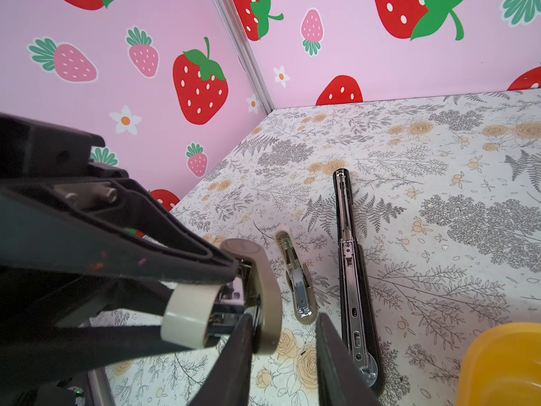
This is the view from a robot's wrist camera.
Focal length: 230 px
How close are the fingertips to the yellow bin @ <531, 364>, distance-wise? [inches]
7.9 in
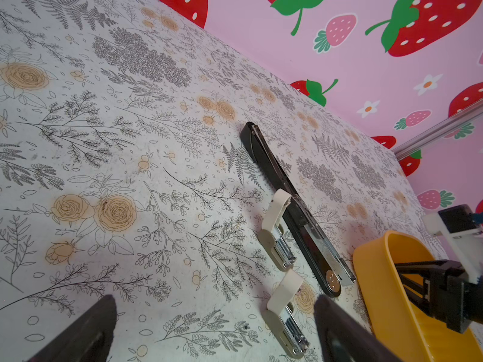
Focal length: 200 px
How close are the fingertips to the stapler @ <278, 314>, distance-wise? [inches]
6.4 in
